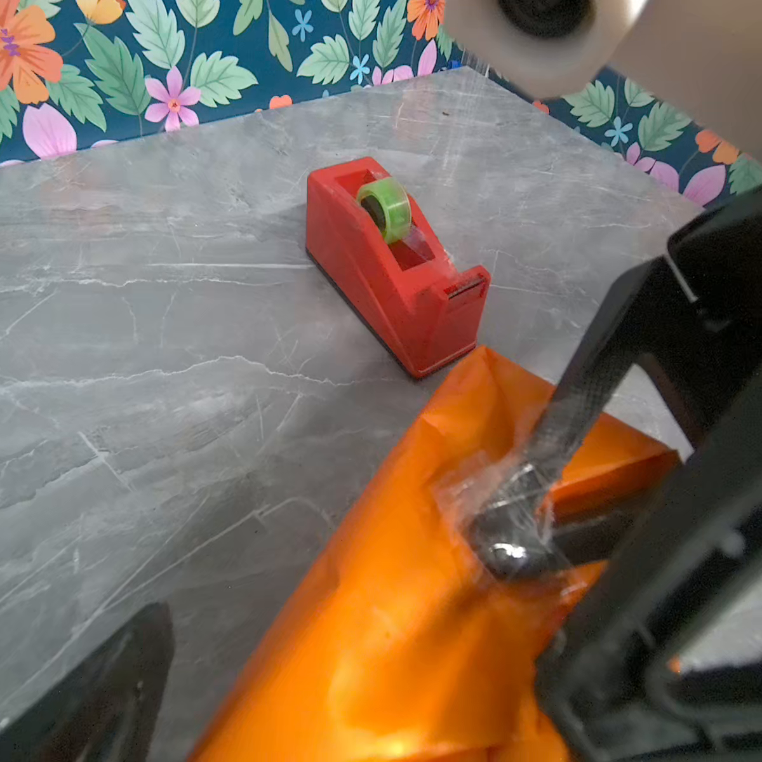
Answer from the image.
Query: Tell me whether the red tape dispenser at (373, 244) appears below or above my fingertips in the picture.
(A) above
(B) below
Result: (A) above
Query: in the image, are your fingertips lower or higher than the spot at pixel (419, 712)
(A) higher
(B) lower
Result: (A) higher
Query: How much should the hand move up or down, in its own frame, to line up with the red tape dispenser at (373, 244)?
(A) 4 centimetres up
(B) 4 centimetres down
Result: (A) 4 centimetres up
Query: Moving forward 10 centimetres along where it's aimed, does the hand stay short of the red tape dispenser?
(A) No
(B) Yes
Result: (B) Yes
